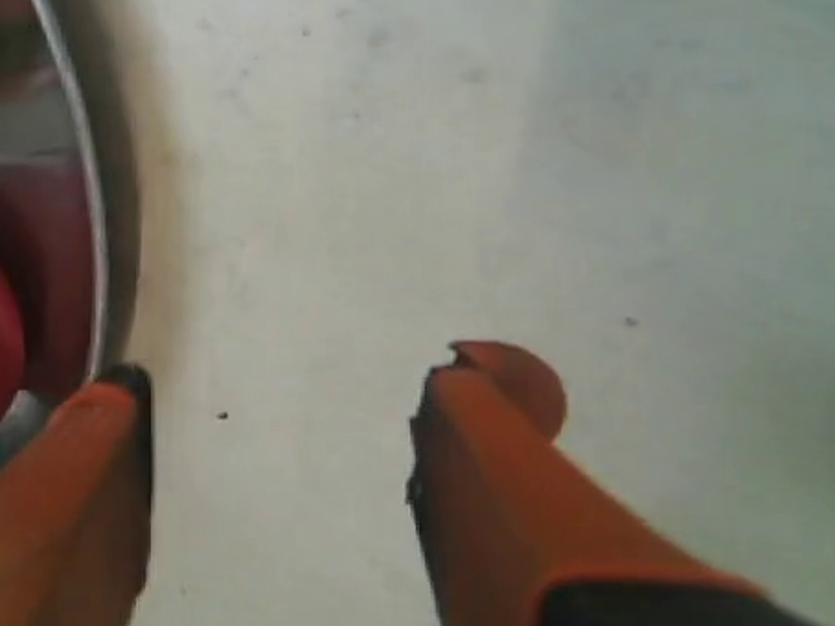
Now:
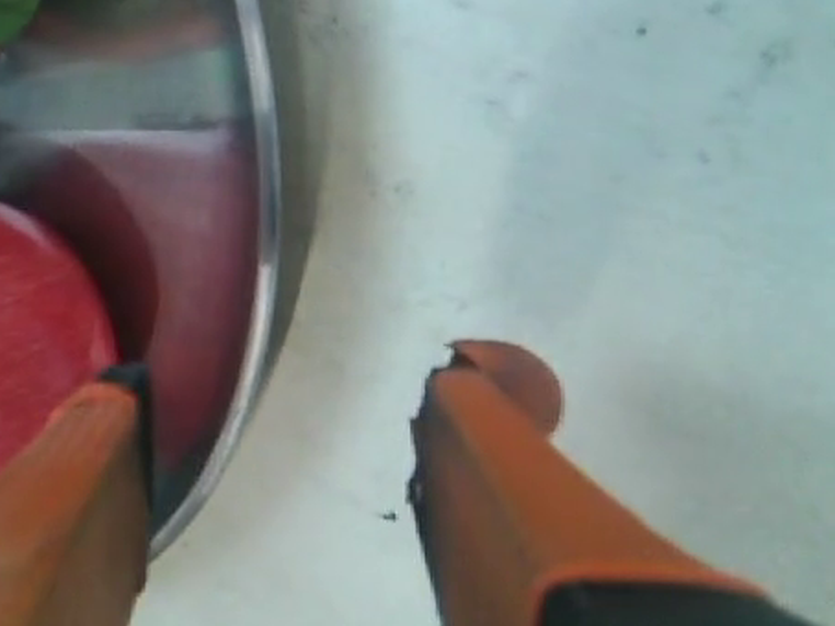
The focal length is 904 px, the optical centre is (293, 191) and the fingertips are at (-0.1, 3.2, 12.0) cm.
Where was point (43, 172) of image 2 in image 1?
out of view
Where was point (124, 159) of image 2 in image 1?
[12, 176]
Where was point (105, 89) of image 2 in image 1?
out of view
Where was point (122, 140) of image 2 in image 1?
[10, 162]
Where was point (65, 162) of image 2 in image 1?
out of view
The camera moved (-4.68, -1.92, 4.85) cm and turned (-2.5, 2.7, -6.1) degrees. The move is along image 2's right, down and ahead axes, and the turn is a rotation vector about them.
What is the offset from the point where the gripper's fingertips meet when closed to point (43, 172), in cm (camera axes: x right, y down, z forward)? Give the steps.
Match in image 1: out of view, so can't triangulate
Depth by eye ≈ 20.5 cm
Right of the camera = (x - centre x) * depth / focal length = (43 - 293) * 20.5 / 904 = -5.7 cm
Down from the camera = (y - centre y) * depth / focal length = (172 - 191) * 20.5 / 904 = -0.4 cm
From the fingertips = (right, down, depth) - fingertips = (-5.7, -0.4, 20.5) - (-0.1, 3.2, 12.0) = (-5.6, -3.6, 8.5) cm
Between the fingers? no
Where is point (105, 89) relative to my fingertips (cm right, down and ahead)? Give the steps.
Match in image 1: out of view, so can't triangulate
Depth by eye ≈ 18.8 cm
Right of the camera = (x - centre x) * depth / focal length = (105 - 293) * 18.8 / 904 = -3.9 cm
Down from the camera = (y - centre y) * depth / focal length = (89 - 191) * 18.8 / 904 = -2.1 cm
From the fingertips = (right, down, depth) - fingertips = (-3.9, -2.1, 18.8) - (-0.1, 3.2, 12.0) = (-3.8, -5.3, 6.8) cm
Between the fingers? no
